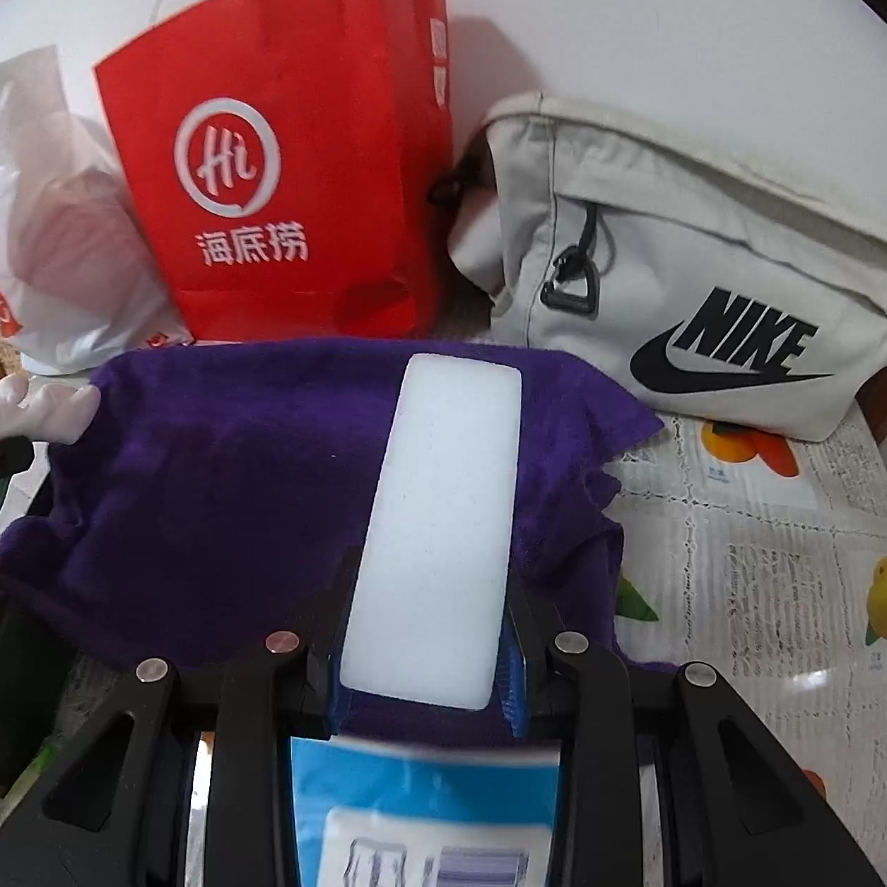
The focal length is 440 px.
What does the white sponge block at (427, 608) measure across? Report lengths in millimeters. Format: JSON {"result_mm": 29}
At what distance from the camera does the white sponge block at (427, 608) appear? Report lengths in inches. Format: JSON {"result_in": 3.1}
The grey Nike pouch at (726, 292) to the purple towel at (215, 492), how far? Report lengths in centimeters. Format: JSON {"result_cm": 30.7}
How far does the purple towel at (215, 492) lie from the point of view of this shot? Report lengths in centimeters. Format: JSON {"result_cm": 23.2}
